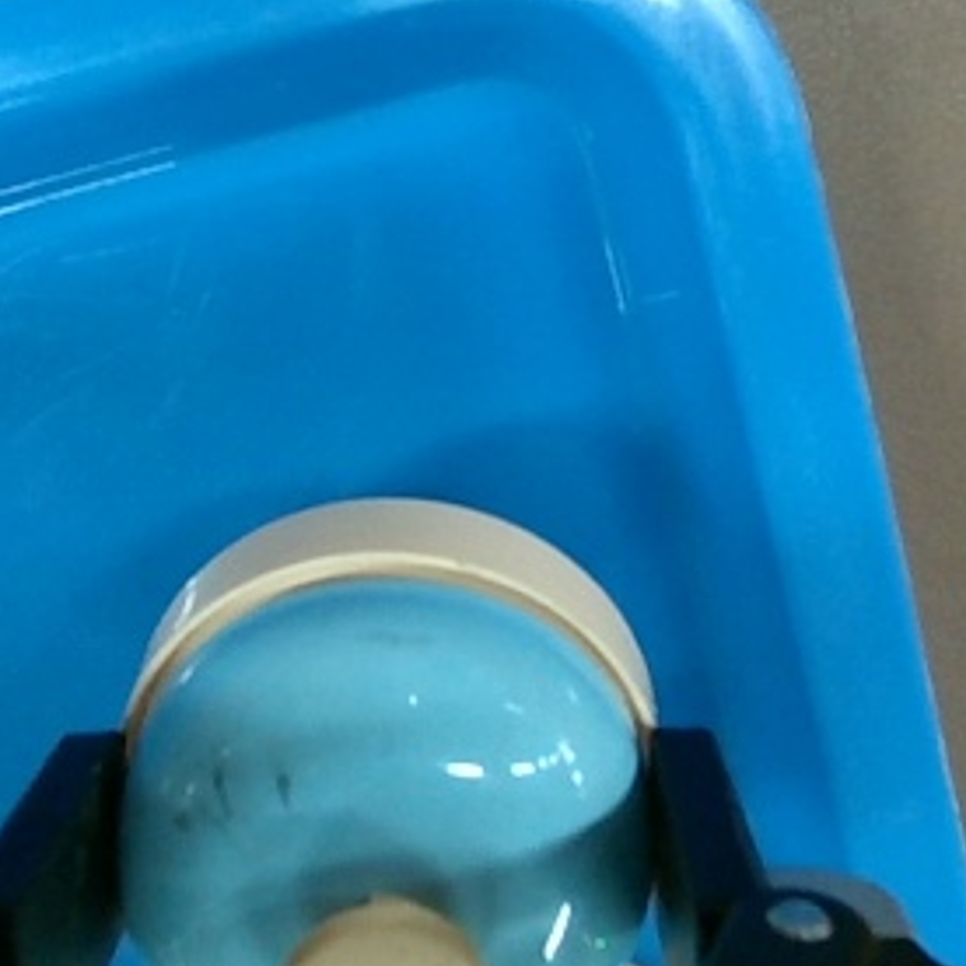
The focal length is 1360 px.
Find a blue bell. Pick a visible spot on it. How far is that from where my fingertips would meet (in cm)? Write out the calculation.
Where the fingertips would meet: at (384, 789), depth ≈ 16.4 cm
Blue bell: at (383, 803), depth ≈ 12.8 cm
Forward = object depth − fingertip depth = 12.8 − 16.4 = -3.6 cm
Right of the fingertips ≈ 0.2 cm
Down from the fingertips ≈ -1.2 cm
Distance = √(forward² + right² + down²) = √((-3.6)² + 0.2² + (-1.2)²) = 3.8 cm
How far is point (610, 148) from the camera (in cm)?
17.6
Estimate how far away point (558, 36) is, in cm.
15.7
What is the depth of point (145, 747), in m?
0.140
